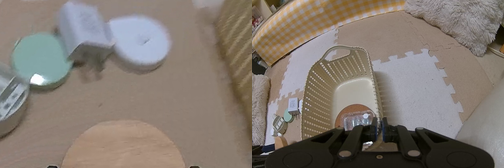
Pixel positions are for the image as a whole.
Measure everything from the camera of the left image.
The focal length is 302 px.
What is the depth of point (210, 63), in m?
0.28
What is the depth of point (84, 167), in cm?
14.0
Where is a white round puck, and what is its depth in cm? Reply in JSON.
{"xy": [140, 44], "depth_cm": 25.6}
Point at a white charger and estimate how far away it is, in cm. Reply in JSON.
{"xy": [84, 32], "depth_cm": 22.9}
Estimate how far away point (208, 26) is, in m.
0.31
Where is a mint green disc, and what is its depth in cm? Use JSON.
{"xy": [41, 62], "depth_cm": 23.1}
